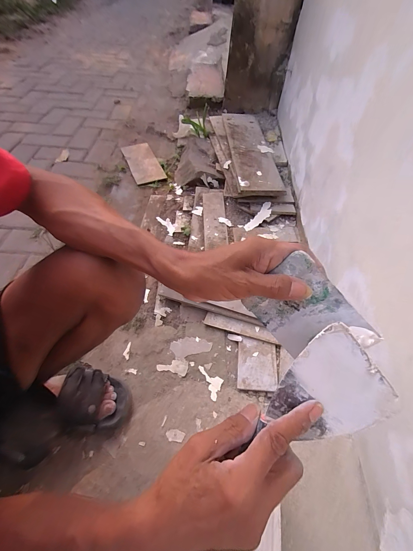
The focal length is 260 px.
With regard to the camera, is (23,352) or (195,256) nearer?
(195,256)

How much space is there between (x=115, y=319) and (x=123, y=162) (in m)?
1.029

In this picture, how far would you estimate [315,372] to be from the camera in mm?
221

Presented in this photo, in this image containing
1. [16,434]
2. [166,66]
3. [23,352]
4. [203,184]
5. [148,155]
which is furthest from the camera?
[166,66]

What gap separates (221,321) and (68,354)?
0.369m

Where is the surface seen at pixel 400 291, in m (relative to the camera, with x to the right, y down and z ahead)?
(0.304, 0.026, 0.412)

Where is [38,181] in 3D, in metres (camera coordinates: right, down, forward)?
(-0.198, -0.110, 0.309)

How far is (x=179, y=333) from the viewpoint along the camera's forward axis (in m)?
0.680

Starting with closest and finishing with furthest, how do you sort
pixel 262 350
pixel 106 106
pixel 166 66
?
pixel 262 350, pixel 106 106, pixel 166 66

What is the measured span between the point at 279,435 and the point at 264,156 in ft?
3.319

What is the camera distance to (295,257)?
0.773 ft

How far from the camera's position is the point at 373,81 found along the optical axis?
1.740 ft

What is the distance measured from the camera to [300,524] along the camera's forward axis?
439 millimetres

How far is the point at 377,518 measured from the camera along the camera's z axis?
0.420 m

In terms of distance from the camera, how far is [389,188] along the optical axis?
1.498 feet

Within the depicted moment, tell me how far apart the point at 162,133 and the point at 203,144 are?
0.349 m

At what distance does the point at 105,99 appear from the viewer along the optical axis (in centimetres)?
164.3

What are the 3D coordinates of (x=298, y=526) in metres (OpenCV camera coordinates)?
(0.152, 0.417, 0.438)

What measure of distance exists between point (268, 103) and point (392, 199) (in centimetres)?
111.1

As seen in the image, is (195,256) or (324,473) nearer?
(195,256)

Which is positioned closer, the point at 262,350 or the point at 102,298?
the point at 102,298

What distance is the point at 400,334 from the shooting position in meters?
0.389

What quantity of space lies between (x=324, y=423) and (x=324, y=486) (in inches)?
14.28
